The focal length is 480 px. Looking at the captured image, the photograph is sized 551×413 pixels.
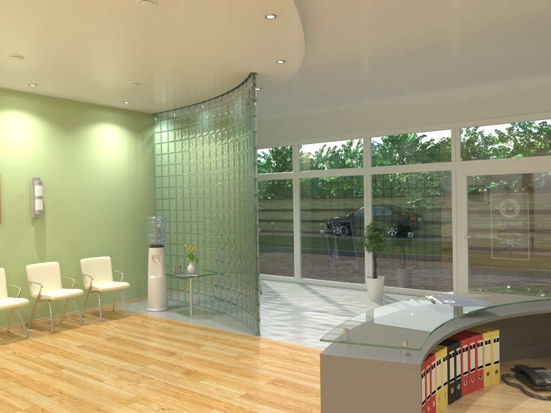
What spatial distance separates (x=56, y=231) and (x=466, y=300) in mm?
6322

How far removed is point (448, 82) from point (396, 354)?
631cm

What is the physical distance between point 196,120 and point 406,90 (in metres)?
3.49

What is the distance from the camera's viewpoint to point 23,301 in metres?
6.11

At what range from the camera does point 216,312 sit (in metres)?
7.43

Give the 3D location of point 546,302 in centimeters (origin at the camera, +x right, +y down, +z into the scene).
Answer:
(161, 57, 283)

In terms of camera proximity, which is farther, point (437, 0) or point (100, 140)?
point (100, 140)

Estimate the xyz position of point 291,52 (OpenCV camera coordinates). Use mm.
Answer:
(175, -1698, 5274)

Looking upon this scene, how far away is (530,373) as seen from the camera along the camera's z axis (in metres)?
2.48

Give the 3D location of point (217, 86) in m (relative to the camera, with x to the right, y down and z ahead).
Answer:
(-0.83, -1.69, 6.75)

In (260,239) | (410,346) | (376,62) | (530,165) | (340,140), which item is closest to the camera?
(410,346)

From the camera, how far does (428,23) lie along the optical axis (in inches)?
192

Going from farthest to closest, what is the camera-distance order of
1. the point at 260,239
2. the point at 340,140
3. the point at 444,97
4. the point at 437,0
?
the point at 260,239
the point at 340,140
the point at 444,97
the point at 437,0

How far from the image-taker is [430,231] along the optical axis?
8.36 m

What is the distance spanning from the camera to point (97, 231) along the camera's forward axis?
7.75m

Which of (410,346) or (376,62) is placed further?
(376,62)

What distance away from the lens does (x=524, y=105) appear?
7.32 m

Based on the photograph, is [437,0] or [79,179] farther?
[79,179]

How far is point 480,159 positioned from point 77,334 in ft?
21.8

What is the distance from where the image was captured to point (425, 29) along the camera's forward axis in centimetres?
503

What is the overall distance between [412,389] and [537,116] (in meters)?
6.83

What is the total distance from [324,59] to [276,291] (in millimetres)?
4666

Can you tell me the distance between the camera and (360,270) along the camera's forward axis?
30.1 feet
